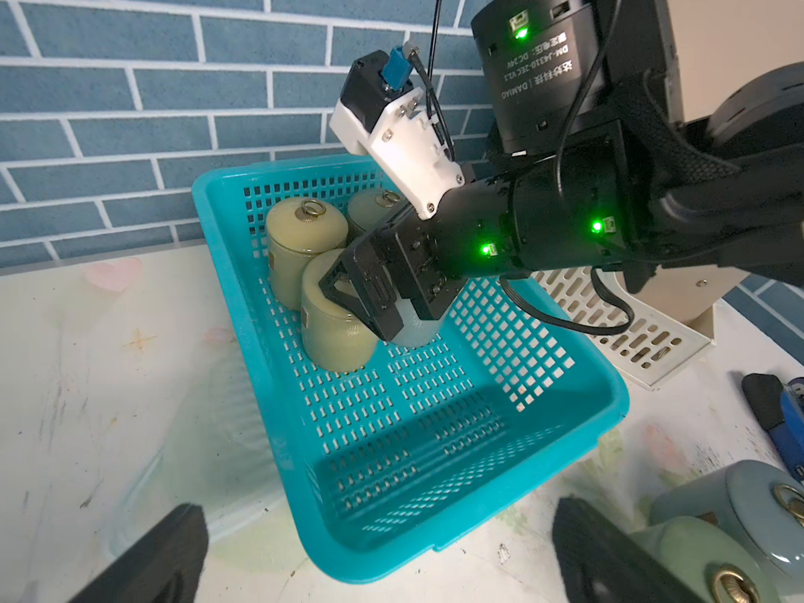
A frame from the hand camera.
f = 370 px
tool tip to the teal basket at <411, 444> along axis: 18.1cm
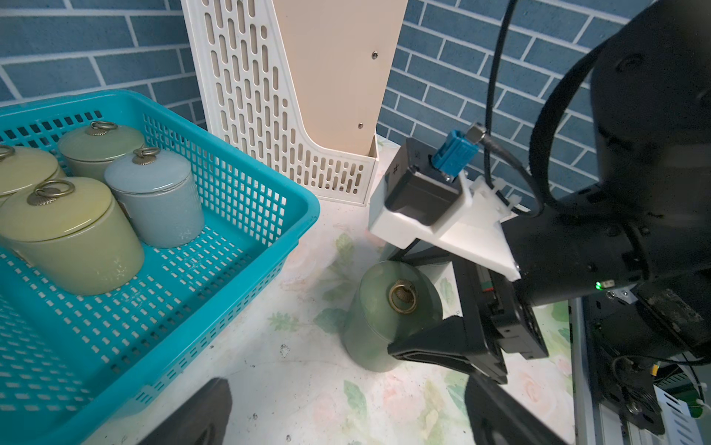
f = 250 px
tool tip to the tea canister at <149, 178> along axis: 19.7cm
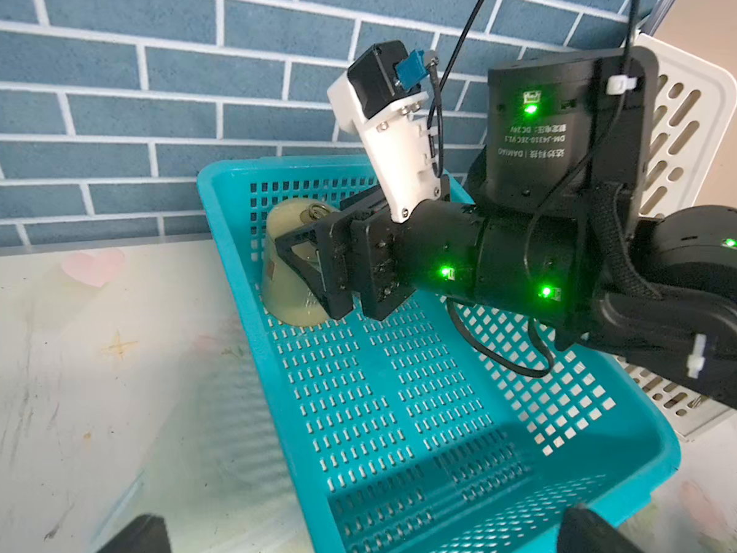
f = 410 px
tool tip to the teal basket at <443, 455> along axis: 18.7cm
